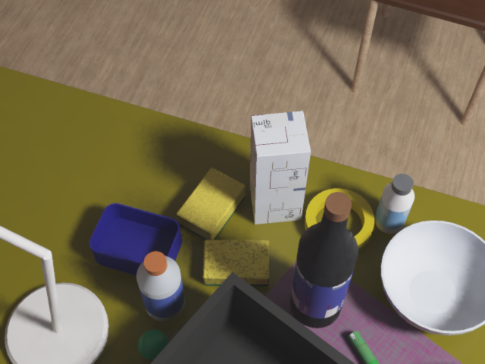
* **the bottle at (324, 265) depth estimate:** 890 millimetres
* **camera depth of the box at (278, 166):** 1007 millimetres
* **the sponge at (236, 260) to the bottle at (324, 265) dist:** 222 millimetres
